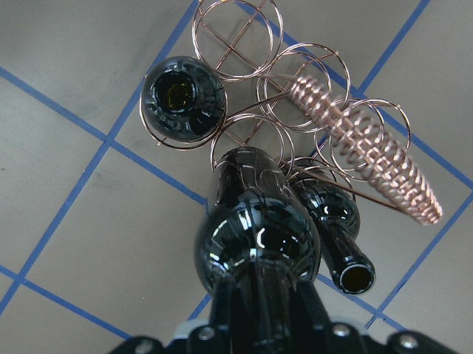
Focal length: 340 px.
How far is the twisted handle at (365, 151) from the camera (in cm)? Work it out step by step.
Physical size ≈ 2.0 cm
Edge pixels: (351, 164), (387, 131)
Size in pixels = √((387 − 351)² + (164 − 131)²) = 49 px
Depth = focal length × physical size / size in pixels = 340 × 2.0 / 49 = 13.9 cm
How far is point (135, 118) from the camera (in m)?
0.445
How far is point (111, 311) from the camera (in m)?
0.503
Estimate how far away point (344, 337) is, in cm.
10.8
